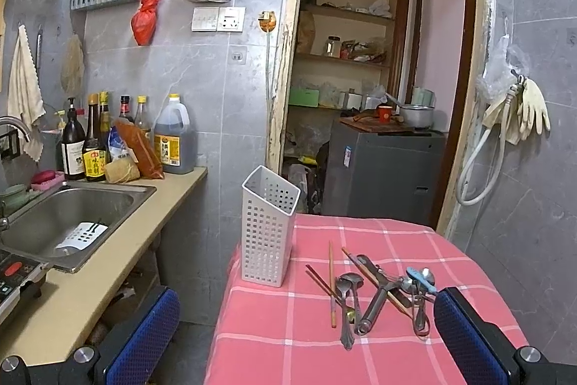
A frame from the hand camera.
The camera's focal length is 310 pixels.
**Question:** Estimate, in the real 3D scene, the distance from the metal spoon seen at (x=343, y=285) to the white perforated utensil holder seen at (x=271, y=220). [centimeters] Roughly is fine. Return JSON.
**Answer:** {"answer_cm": 16}

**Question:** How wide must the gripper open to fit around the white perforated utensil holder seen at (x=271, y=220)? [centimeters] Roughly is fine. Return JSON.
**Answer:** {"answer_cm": 8}

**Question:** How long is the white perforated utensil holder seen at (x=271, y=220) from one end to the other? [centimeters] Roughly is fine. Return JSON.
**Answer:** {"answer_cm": 19}

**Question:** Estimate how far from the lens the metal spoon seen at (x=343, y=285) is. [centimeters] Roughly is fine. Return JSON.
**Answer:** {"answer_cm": 49}

